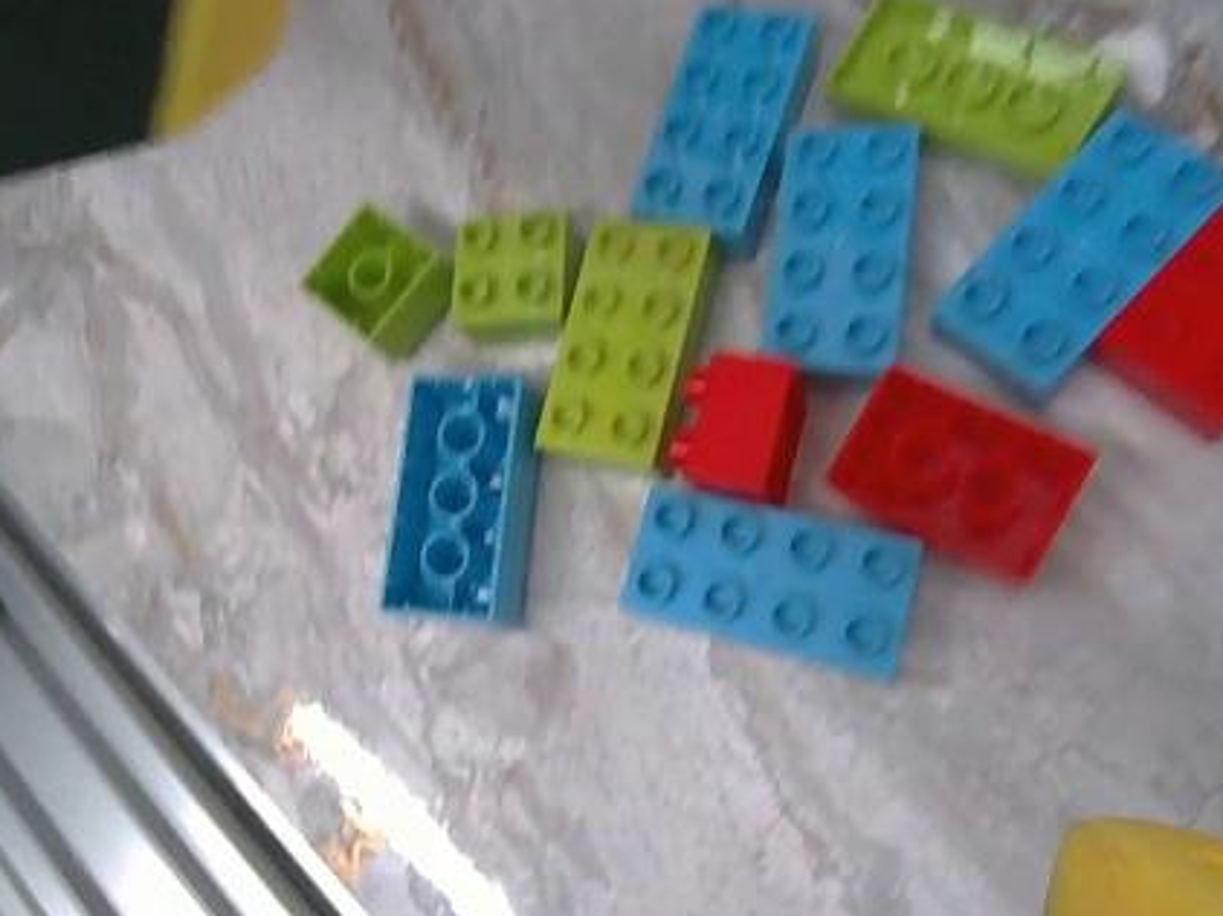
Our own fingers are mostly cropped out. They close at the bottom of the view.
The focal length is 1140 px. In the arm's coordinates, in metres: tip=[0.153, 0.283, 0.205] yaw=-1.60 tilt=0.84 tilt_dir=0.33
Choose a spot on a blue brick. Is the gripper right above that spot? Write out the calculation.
Blue brick: at (1137, 189)
Going straight down, the gripper lands at: (792, 859)
Offset right in the image ≈ 0.094 m
Offset up in the image ≈ 0.141 m
Image right, in the arm's axes = (cos(yaw), sin(yaw)) = (cos(-1.60), sin(-1.60)) = (-0.029, -1.000)
Image up, in the arm's axes = (-sin(yaw), cos(yaw)) = (1.000, -0.029)
Move = offset right × image right + offset up × image up = 0.094 × (-0.029, -1.000) + 0.141 × (1.000, -0.029) = (0.138, -0.098) m
Goal = tip + move = (0.153, 0.283) + (0.138, -0.098) = (0.291, 0.185) m
Length of the move = √(0.138² + (-0.098)²) = 0.169 m
Lined up (within 0.02 m)? 0.169 ≥ 0.02, so no
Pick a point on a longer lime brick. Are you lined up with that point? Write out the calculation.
Longer lime brick: at (1004, 94)
Going straight down, the gripper lands at: (792, 859)
Offset right in the image ≈ 0.072 m
Offset up in the image ≈ 0.176 m
Image right, in the arm's axes = (cos(yaw), sin(yaw)) = (cos(-1.60), sin(-1.60)) = (-0.029, -1.000)
Image up, in the arm's axes = (-sin(yaw), cos(yaw)) = (1.000, -0.029)
Move = offset right × image right + offset up × image up = 0.072 × (-0.029, -1.000) + 0.176 × (1.000, -0.029) = (0.174, -0.077) m
Goal = tip + move = (0.153, 0.283) + (0.174, -0.077) = (0.327, 0.206) m
Length of the move = √(0.174² + (-0.077)²) = 0.190 m
Lined up (within 0.02 m)? 0.190 ≥ 0.02, so no
